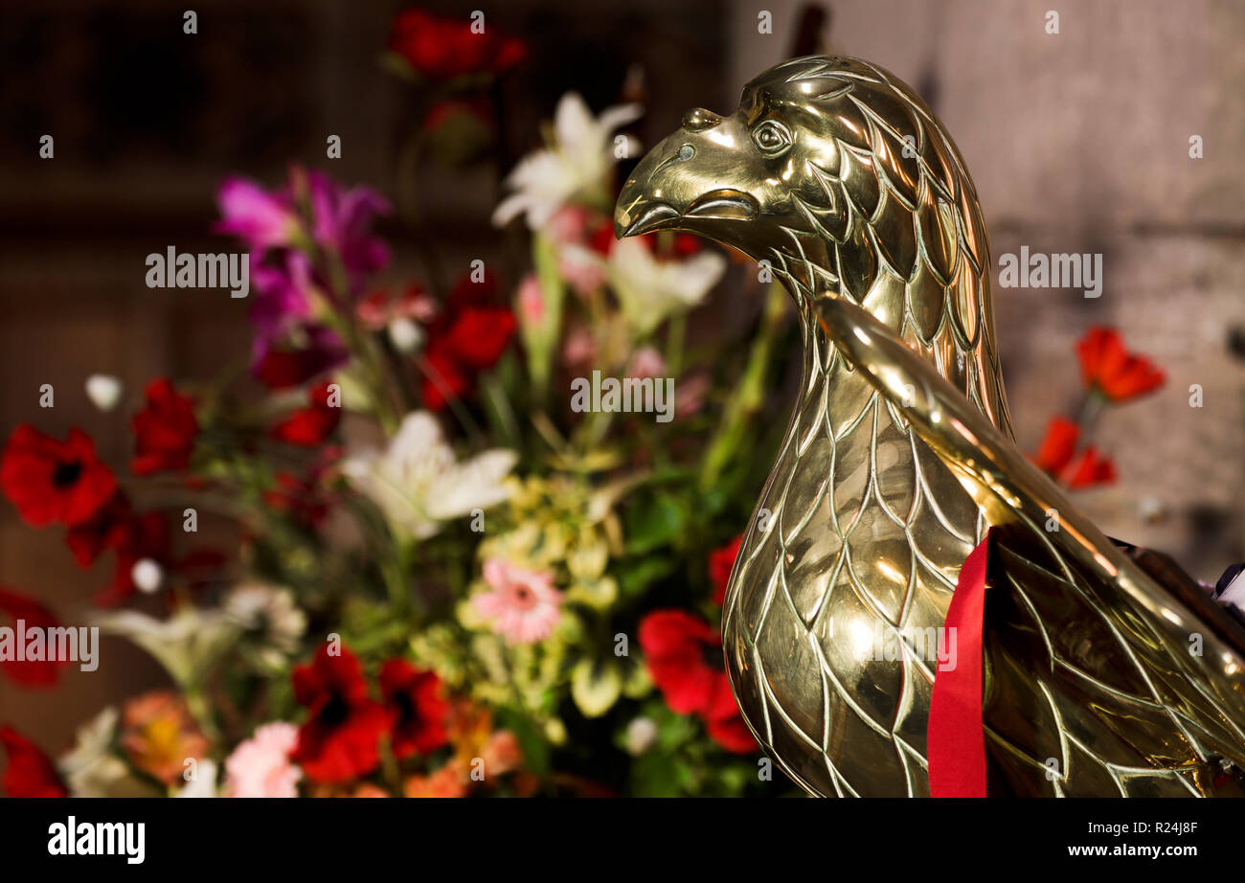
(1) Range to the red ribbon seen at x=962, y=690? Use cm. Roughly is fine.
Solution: Its depth is about 66 cm.
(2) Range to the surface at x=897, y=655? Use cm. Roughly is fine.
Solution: Its depth is about 68 cm.
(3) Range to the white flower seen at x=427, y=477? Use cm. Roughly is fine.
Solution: Its depth is about 109 cm.
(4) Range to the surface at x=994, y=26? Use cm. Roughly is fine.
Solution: Its depth is about 126 cm.
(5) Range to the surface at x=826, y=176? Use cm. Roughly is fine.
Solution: Its depth is about 71 cm.
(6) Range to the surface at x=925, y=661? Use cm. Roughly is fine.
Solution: Its depth is about 68 cm.
